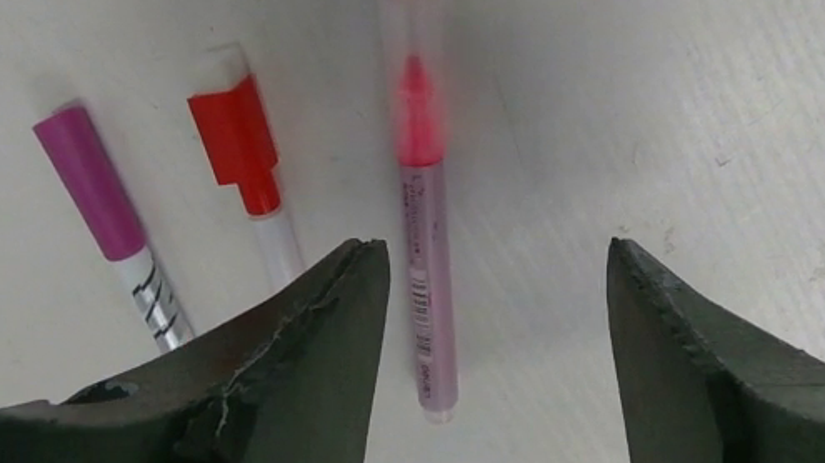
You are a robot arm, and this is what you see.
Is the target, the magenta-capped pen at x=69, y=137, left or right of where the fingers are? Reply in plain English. It's left for the magenta-capped pen at x=69, y=137.
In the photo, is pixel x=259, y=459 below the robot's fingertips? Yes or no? Yes.
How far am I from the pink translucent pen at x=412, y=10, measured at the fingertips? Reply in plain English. Close to 56 mm.
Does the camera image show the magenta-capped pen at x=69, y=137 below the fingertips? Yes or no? No.
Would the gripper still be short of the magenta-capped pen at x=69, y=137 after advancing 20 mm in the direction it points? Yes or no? Yes.
